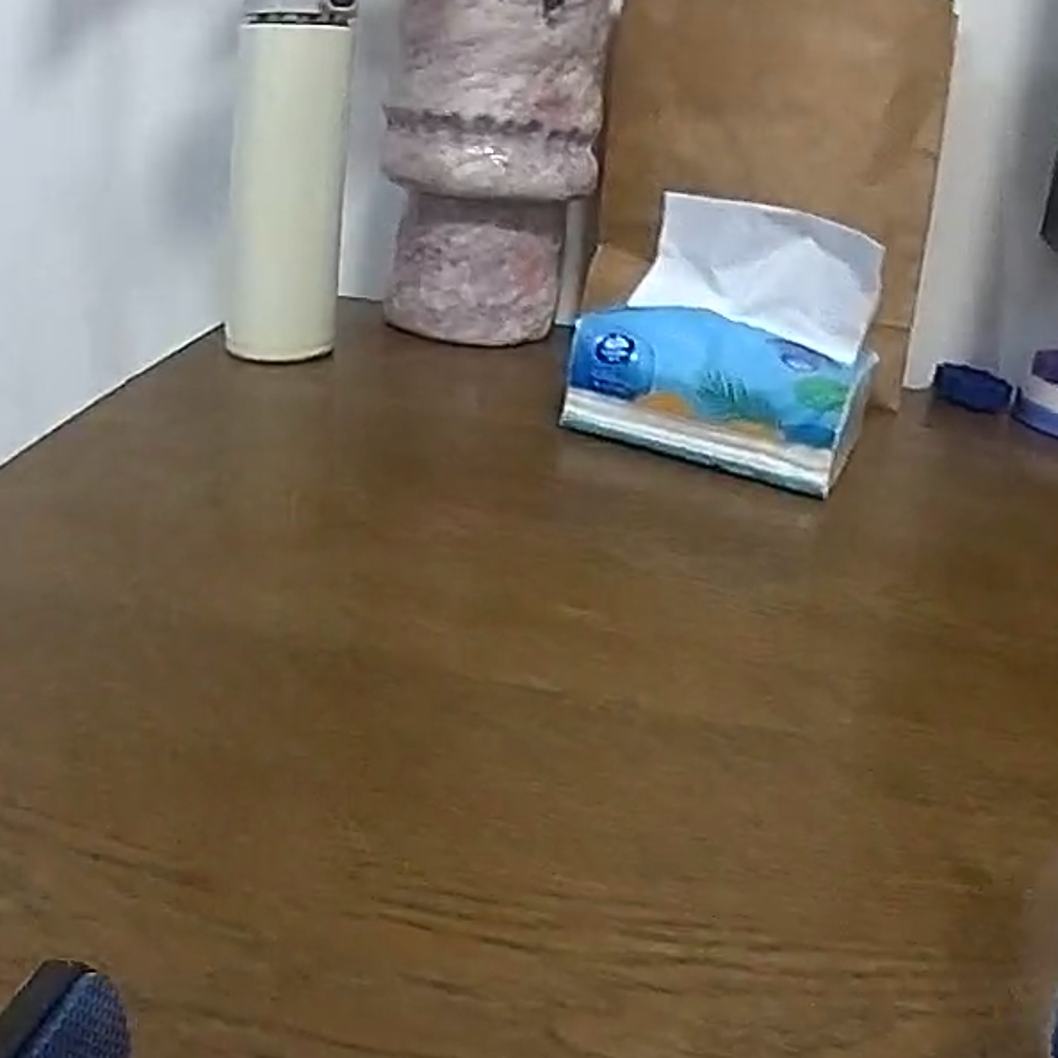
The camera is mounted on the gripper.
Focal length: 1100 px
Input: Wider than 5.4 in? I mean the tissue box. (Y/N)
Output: N
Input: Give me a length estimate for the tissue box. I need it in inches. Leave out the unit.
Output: 5.4
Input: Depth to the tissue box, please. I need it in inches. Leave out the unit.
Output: 19.5
